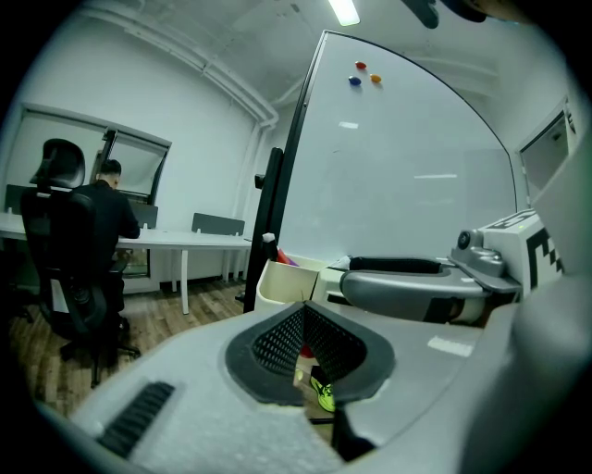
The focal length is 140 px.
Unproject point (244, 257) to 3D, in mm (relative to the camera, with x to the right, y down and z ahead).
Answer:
(-1002, 429, 2489)

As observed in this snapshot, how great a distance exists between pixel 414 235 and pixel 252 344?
0.291 metres

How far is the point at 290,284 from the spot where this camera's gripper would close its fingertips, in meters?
0.065

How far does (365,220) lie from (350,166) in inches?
3.81

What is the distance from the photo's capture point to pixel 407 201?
21.3 cm

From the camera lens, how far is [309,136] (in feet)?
0.709

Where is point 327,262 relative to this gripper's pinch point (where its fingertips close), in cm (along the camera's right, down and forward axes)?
(4.0, -0.8, 11.2)

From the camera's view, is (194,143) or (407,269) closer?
(407,269)

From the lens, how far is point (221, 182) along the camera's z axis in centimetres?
188.6

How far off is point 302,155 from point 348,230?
147mm

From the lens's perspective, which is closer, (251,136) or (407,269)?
(407,269)

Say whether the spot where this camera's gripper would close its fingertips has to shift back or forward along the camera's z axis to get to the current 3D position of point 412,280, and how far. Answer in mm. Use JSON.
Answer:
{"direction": "back", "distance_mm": 38}

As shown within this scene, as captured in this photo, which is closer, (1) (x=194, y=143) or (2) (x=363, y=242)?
(2) (x=363, y=242)

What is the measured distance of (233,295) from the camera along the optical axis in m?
1.766

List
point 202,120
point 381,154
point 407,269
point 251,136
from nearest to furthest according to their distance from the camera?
point 407,269, point 381,154, point 202,120, point 251,136

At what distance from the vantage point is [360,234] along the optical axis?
8.61 inches

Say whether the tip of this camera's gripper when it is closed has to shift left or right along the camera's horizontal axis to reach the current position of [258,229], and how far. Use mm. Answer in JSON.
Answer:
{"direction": "left", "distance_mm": 69}

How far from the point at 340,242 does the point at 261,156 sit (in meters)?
2.647

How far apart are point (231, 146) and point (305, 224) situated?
7.780 ft

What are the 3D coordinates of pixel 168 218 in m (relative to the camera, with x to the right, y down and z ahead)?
(-1.589, -0.207, 1.344)

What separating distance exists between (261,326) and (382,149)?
12.17 inches

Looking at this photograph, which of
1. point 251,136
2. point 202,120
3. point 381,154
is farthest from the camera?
point 251,136

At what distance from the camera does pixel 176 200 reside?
138.6 centimetres

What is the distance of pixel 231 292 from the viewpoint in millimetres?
1847

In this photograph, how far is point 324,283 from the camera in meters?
0.125

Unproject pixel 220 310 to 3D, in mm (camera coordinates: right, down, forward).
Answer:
(-889, 868, 1362)

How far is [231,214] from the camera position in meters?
2.172
